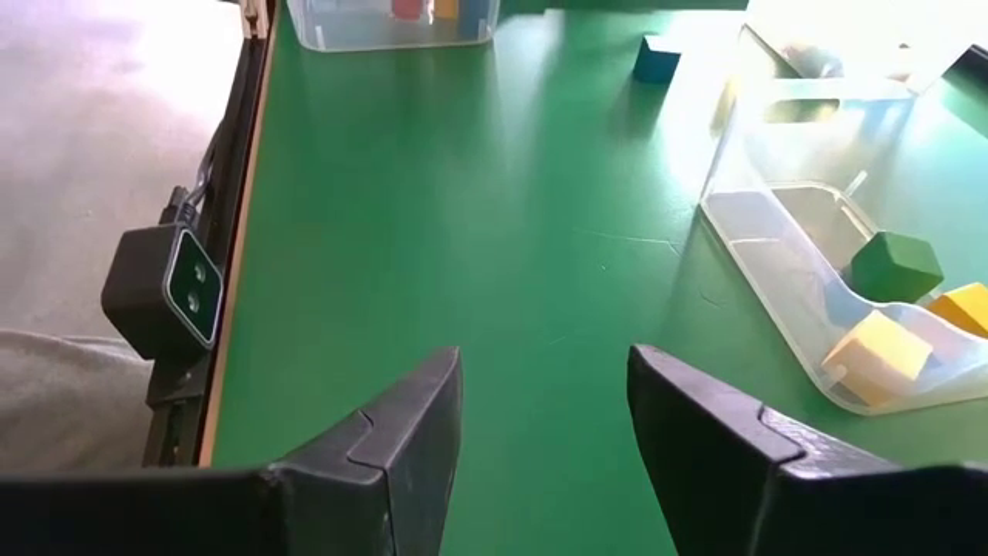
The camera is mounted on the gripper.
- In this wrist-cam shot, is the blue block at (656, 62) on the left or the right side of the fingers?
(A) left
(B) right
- (B)
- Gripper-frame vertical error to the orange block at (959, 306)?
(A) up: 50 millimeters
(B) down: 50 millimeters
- (B)
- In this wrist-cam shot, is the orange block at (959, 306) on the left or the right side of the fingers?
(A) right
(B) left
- (A)
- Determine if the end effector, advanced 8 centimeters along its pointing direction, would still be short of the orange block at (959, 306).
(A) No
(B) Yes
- (B)
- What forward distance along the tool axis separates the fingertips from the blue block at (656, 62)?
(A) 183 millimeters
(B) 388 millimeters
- (B)
